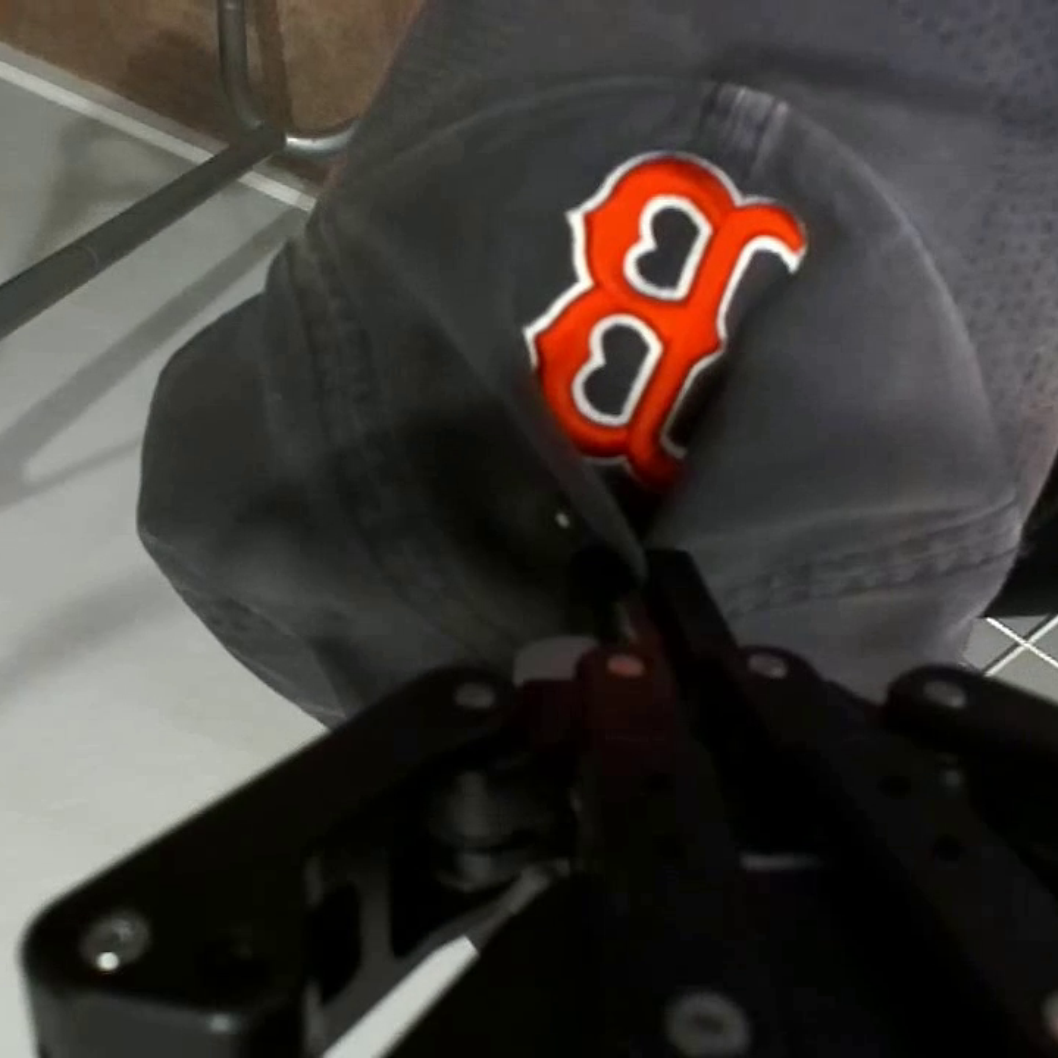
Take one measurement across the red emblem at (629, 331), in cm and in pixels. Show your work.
Real size ~ 5.0 cm
Opposite edges: (568, 438), (723, 172)
Size in the image = sqrt((723 - 568)**2 + (438 - 172)**2) = 308 px
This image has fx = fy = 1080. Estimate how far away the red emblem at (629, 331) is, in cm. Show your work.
Depth = focal length * real size / size in the image = 1080 * 5.0 / 308 = 17.5 cm
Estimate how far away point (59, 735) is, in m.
0.629
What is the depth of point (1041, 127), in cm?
18.2
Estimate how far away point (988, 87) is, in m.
0.180
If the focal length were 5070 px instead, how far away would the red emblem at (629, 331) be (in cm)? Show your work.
Depth = focal length * real size / size in the image = 5070 * 5.0 / 308 = 82.3 cm
